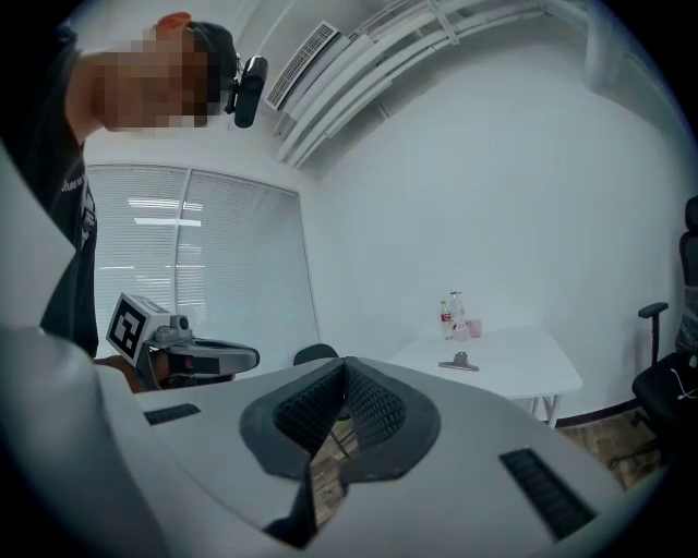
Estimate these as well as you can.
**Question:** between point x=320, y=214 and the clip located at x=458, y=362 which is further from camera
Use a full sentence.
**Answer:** Of point x=320, y=214 and the clip located at x=458, y=362, the camera is farther from point x=320, y=214.

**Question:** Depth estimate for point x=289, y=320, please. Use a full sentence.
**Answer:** The camera depth at point x=289, y=320 is 5ft.

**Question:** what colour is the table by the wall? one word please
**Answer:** white

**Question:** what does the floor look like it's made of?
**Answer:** it looks like wood or a wood-effect material.

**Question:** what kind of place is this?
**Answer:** it looks like a plain office-type room with a table, chairs and a window with blinds.

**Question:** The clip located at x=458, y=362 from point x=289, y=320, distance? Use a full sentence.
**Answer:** In the real scene, the clip located at x=458, y=362 and point x=289, y=320 are separated by 4ft, point to point.

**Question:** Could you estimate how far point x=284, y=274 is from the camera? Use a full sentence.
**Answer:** Judging by eye, point x=284, y=274 is 5ft from the camera.

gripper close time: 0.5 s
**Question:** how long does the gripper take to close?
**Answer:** the gripper close time is given as 0.5 s.

